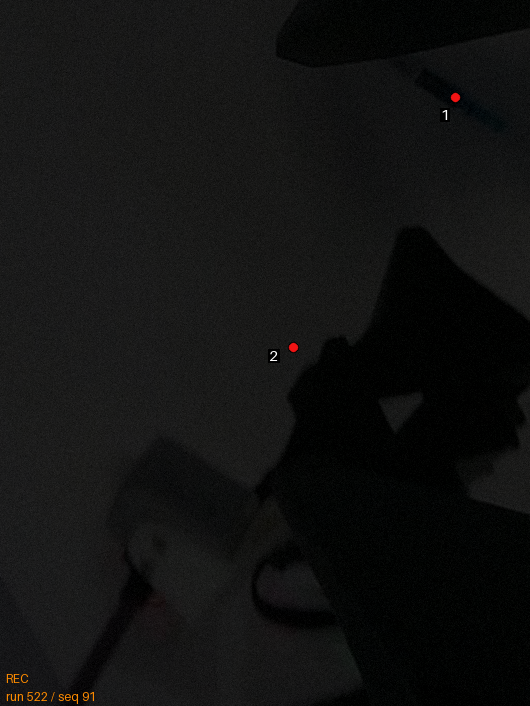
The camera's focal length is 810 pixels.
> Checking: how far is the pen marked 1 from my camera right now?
41.6 centimetres
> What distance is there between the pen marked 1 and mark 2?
20.0 centimetres
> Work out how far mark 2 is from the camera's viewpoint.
54.6 centimetres
